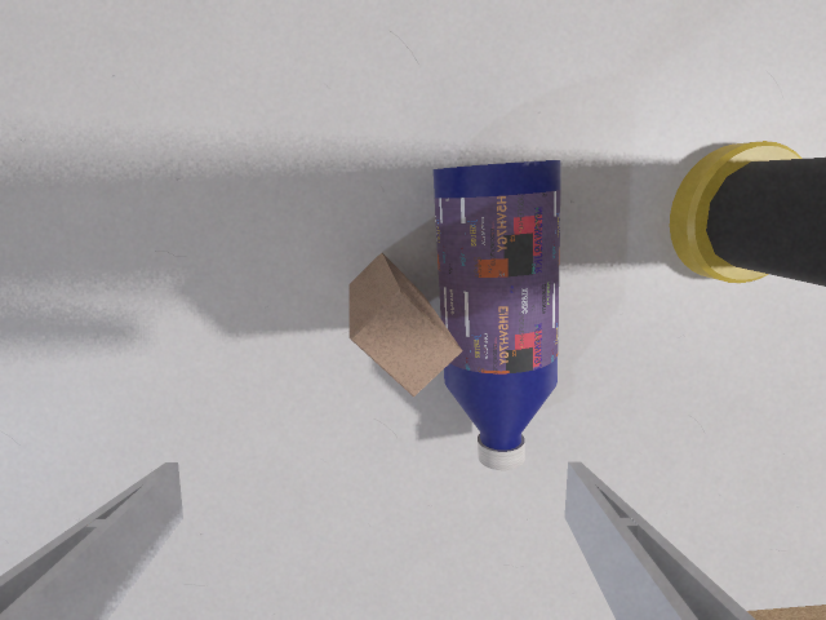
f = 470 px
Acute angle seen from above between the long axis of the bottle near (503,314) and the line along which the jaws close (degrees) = 86
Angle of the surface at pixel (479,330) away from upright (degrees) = 55
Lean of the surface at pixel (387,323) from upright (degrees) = 90
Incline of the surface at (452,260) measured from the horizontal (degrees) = 62
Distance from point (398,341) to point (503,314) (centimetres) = 7.3
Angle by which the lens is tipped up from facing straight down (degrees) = 17
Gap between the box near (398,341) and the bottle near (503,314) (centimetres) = 0.5
